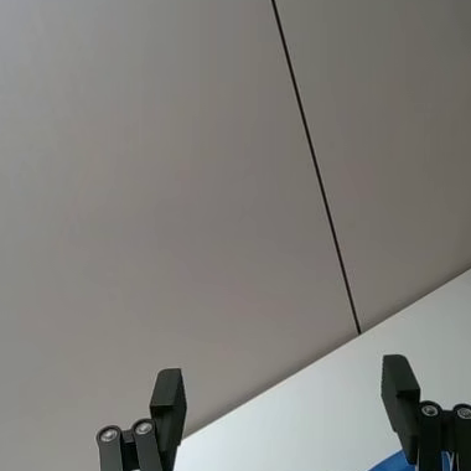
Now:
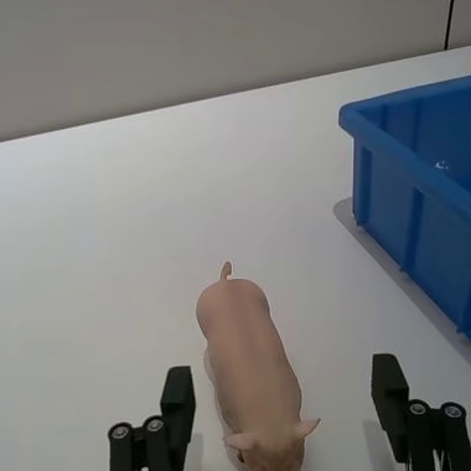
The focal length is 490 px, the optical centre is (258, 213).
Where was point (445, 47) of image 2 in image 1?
[359, 330]
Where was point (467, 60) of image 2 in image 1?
[380, 350]
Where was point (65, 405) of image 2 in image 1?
out of view
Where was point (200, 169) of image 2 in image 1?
out of view
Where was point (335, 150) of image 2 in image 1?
out of view
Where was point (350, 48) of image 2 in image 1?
[271, 368]
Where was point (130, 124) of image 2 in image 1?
out of view
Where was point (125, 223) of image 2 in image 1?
out of view
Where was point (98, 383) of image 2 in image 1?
out of view
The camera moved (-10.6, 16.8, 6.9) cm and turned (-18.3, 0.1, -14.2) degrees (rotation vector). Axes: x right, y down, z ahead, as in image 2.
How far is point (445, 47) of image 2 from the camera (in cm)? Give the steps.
Match in image 1: (359, 330)
Lens distortion: small
Without the rotation = (359, 330) rotated by (18.3, -0.1, 14.2) degrees = (343, 193)
Shift in y = 193 - 47 = 146 px
Pixels from centre = 193 - 213 = -20 px
Depth = (focal length × move down - pixels from centre × move ahead) / shift = (490 × 16.8 - (-20) × 6.9) / 146 = (8232 - (-138)) / 146 = 8370 / 146 = 57.3 cm
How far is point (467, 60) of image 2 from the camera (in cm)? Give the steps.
Match in image 1: (380, 350)
Lens distortion: small
Without the rotation = (380, 350) rotated by (18.3, -0.1, 14.2) degrees = (357, 216)
Shift in y = 216 - 60 = 156 px
Pixels from centre = 216 - 213 = 3 px
Depth = (focal length × move down - pixels from centre × move ahead) / shift = (490 × 16.8 - 3 × 6.9) / 156 = (8232 - 20.7) / 156 = 8211.3 / 156 = 52.6 cm
